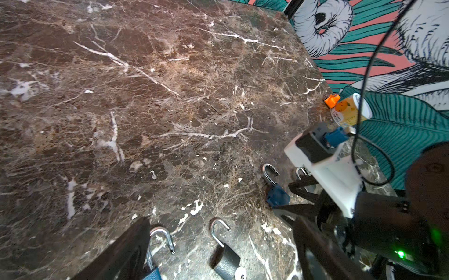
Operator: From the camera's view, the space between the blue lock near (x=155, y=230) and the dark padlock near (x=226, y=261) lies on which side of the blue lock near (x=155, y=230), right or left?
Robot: right
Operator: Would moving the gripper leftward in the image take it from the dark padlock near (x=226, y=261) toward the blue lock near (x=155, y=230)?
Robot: yes
